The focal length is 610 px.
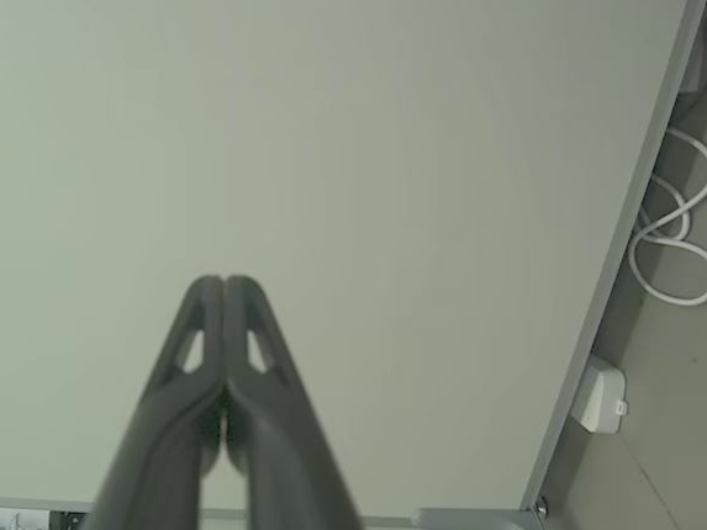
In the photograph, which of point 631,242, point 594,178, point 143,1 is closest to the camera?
point 143,1

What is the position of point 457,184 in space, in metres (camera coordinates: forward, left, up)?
(0.728, -0.115, 0.094)

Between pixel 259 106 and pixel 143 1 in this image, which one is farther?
pixel 259 106

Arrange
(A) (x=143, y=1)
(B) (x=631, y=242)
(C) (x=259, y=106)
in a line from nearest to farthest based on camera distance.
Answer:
(A) (x=143, y=1) → (C) (x=259, y=106) → (B) (x=631, y=242)

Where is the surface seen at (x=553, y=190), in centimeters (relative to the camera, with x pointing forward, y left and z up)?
(74.9, -22.5, 8.7)

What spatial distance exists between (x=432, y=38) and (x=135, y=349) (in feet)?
1.719

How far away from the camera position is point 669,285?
81.9cm

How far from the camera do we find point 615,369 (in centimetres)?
91.5

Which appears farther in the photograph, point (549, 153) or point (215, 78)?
point (549, 153)

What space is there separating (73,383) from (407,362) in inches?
18.26

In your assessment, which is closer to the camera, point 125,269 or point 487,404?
point 125,269

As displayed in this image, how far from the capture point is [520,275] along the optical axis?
80.2 centimetres

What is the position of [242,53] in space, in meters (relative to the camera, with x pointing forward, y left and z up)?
(0.619, 0.115, 0.222)

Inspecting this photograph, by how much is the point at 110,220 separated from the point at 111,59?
0.615 ft

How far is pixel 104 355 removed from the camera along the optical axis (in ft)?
2.544

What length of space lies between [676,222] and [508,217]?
8.19 inches

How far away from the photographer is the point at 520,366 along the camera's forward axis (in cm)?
87.3

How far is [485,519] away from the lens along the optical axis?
1.006 metres

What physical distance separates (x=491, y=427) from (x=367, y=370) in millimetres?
215

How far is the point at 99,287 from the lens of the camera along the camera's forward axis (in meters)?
0.724

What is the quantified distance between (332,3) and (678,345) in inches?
22.60

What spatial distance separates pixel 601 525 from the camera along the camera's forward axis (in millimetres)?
945

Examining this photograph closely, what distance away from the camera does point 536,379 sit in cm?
88.8
